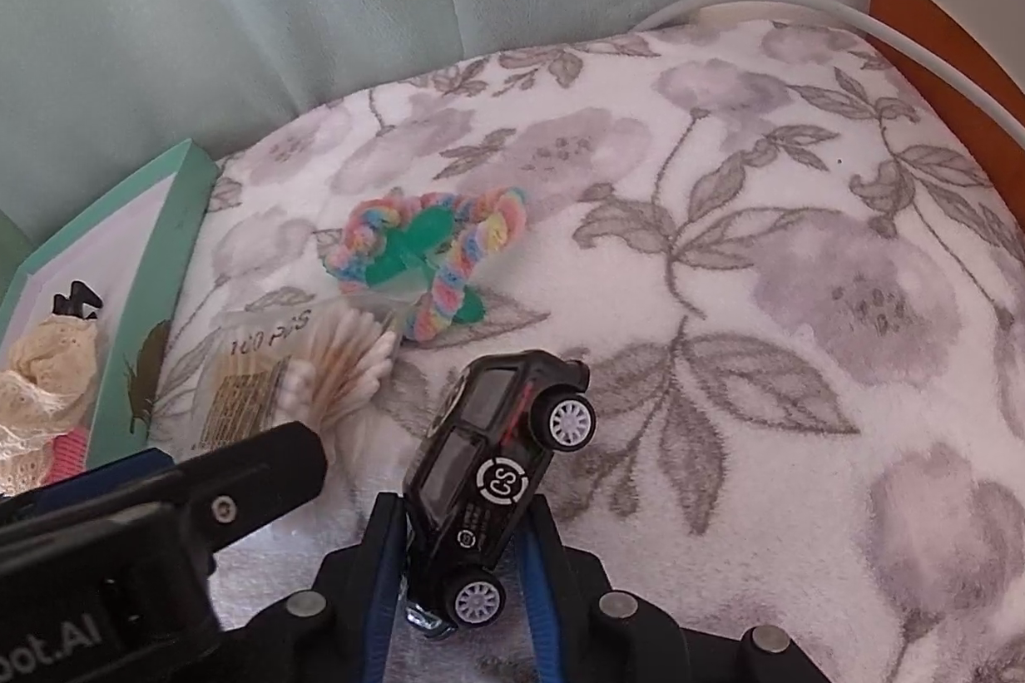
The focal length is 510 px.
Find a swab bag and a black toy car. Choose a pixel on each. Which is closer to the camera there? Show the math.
Swab bag: at (279, 379), depth ≈ 13.4 cm
Black toy car: at (496, 471), depth ≈ 10.6 cm
Depths: 10.6 < 13.4
Answer: black toy car
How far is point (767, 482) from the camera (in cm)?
10.9
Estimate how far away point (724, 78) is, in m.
0.18
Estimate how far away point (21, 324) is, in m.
0.31
